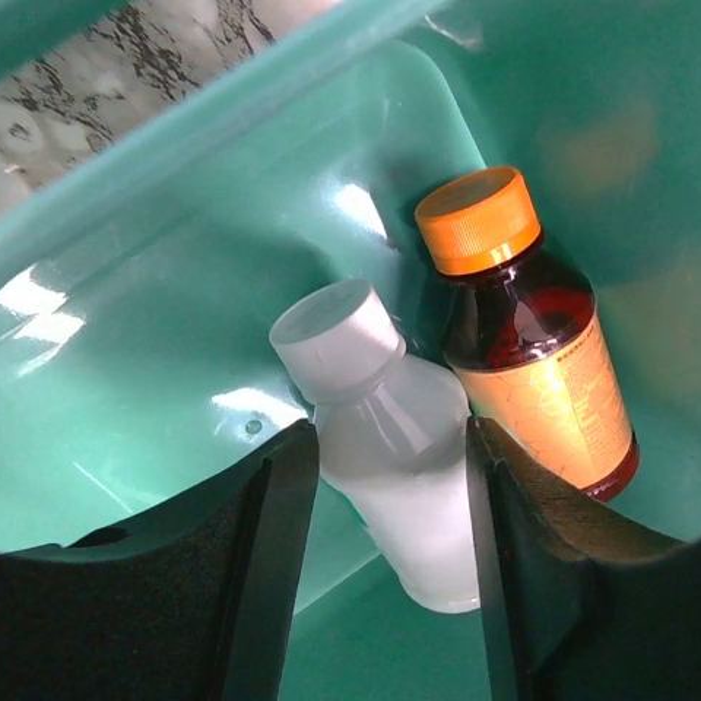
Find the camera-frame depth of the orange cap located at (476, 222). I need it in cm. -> 13.4 centimeters
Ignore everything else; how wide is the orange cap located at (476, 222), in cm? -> 2.7 centimeters
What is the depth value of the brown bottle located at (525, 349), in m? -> 0.142 meters
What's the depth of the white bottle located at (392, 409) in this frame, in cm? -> 14.0 centimeters
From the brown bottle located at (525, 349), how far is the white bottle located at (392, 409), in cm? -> 3.6 centimeters
